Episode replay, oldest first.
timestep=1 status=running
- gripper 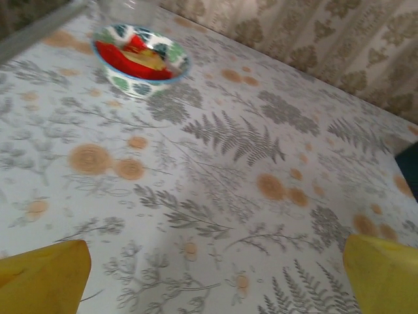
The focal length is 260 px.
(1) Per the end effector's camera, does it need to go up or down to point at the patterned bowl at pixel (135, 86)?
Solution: I'd say up.
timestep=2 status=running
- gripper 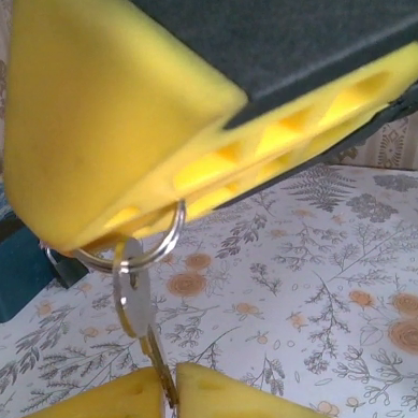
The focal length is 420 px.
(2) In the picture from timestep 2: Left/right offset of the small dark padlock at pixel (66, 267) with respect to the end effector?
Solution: Just about 10.2 centimetres left.
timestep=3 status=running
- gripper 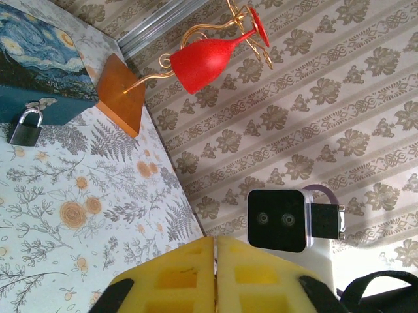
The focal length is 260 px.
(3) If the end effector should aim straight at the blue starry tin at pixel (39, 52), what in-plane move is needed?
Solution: 22.2 centimetres left and 5.1 centimetres up in the end effector's frame.
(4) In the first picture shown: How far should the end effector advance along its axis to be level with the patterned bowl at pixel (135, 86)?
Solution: 23.6 centimetres forward.
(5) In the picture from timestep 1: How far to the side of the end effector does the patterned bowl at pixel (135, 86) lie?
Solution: Maybe 9.2 centimetres left.
